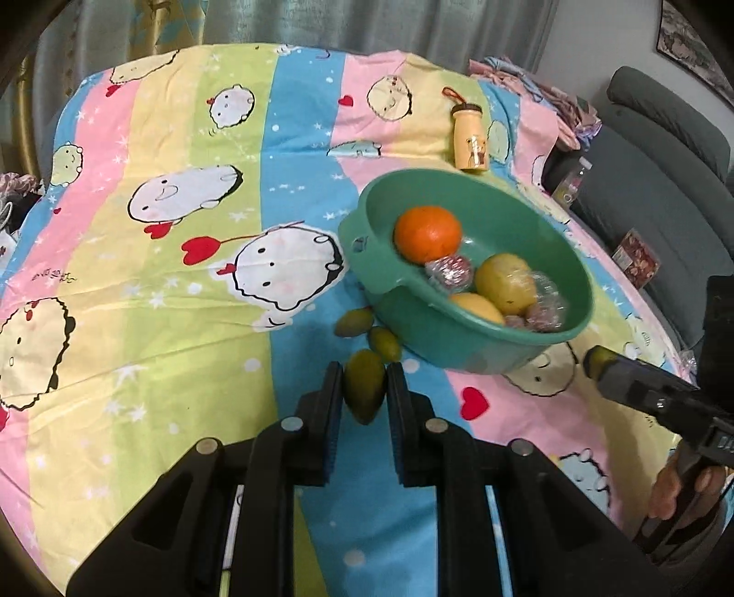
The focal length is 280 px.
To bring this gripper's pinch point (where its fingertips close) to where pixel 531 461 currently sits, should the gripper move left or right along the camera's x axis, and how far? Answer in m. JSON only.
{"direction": "right", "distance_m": 0.044}

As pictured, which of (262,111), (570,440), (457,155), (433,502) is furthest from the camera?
(457,155)

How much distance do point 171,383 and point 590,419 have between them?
0.34m

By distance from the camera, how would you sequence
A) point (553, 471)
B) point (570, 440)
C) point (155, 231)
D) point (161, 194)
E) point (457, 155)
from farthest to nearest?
point (457, 155)
point (161, 194)
point (155, 231)
point (570, 440)
point (553, 471)

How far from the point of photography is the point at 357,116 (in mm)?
410

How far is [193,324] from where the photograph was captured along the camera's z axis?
18.1 cm

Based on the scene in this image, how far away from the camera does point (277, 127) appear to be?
1.278 feet

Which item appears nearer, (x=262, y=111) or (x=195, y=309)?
(x=195, y=309)

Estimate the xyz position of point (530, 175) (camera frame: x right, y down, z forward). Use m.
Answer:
(0.442, -0.339, 0.620)

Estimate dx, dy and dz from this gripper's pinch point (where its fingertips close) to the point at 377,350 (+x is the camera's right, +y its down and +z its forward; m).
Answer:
(0.007, 0.000, 0.063)

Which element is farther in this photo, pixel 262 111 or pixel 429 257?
pixel 262 111

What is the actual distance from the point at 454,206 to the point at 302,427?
271 millimetres

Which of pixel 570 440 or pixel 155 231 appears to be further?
pixel 155 231

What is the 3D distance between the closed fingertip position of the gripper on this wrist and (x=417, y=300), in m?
0.05

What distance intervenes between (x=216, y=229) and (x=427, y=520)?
30.4 cm

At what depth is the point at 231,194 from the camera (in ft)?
0.98

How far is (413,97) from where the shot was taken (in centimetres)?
43.0

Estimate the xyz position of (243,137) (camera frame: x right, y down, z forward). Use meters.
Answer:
(-0.206, -0.268, 0.375)

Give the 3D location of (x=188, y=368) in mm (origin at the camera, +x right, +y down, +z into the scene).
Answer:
(-122, 47, 160)

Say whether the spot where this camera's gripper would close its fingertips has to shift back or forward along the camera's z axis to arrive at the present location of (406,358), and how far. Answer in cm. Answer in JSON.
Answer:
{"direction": "forward", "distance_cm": 7.1}

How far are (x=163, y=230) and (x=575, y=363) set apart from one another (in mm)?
447

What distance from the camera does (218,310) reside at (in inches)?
7.65

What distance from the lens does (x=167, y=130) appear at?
306 millimetres

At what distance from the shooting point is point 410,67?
15.33 inches

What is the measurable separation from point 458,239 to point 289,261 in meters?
0.16

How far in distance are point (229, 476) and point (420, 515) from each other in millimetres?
119

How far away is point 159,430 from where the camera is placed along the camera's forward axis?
0.13 m
